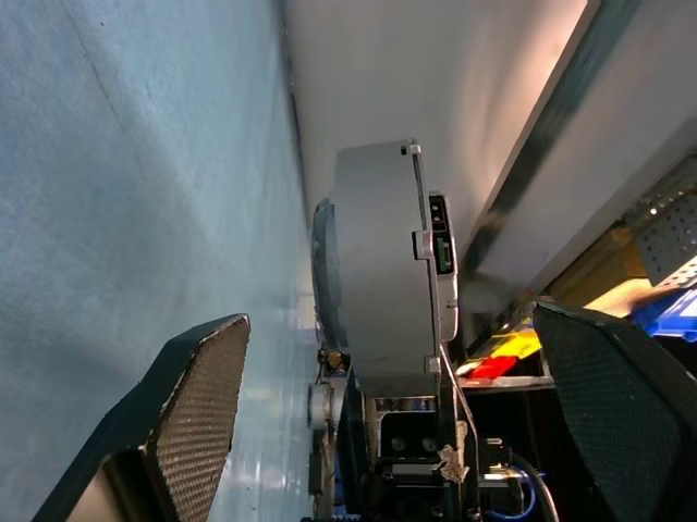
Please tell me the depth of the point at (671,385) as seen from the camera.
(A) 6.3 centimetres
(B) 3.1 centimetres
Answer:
(A)
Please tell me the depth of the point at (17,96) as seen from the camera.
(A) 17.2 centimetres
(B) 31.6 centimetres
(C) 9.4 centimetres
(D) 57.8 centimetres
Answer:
(C)
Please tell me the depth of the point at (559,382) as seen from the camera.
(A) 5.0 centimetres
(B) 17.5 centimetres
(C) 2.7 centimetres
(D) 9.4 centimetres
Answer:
(D)
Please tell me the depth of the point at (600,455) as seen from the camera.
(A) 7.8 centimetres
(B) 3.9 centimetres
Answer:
(A)
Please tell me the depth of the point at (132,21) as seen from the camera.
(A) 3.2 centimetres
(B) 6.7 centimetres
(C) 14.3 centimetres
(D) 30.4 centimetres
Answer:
(C)
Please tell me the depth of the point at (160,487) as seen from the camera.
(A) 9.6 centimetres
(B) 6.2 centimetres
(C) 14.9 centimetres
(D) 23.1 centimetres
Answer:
(B)
